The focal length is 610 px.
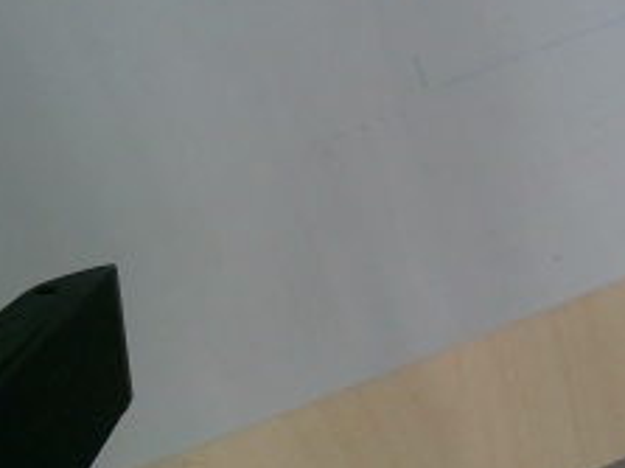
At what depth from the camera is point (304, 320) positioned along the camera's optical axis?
33.5 cm

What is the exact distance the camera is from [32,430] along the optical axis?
7.3cm

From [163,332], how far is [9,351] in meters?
0.26

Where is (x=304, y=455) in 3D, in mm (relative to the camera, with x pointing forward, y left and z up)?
(360, 5, -133)

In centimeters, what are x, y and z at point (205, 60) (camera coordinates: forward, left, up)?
(30.8, 5.2, 8.6)

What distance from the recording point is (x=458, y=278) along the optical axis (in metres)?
0.34

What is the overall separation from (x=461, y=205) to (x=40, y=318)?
0.28 meters

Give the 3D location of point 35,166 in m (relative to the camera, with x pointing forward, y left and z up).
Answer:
(0.307, 0.136, 0.033)

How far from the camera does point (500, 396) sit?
368 millimetres

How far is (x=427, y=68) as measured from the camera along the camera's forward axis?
0.32m

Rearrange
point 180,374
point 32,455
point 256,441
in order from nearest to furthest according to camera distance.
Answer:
1. point 32,455
2. point 180,374
3. point 256,441

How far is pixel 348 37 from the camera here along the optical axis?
0.31m

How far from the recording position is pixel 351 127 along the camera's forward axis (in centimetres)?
32.1

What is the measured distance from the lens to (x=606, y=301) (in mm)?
366

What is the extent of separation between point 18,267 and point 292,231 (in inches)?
5.49

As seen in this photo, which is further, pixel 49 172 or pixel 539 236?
pixel 539 236

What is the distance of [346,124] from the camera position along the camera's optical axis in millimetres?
320

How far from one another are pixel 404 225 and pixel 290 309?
0.08 meters

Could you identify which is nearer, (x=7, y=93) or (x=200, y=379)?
(x=7, y=93)

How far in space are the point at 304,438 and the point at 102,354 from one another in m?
0.29

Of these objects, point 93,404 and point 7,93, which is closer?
point 93,404

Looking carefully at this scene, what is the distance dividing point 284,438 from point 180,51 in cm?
22.2

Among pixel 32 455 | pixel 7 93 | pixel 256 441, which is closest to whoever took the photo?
pixel 32 455
